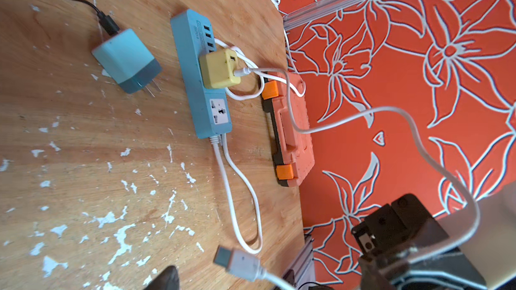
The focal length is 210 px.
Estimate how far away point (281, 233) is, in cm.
53.0
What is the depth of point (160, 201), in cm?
24.6
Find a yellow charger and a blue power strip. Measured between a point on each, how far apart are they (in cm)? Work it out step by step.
Yellow charger: at (218, 62), depth ≈ 27.0 cm
Blue power strip: at (192, 28), depth ≈ 28.1 cm
Offset across the image ≈ 5.9 cm
Depth offset = 28.1 - 27.0 = 1.1 cm
Distance = √(offset across the image² + depth offset²) = √(5.9² + 1.1²) = 6.0 cm
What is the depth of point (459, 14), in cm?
59.6
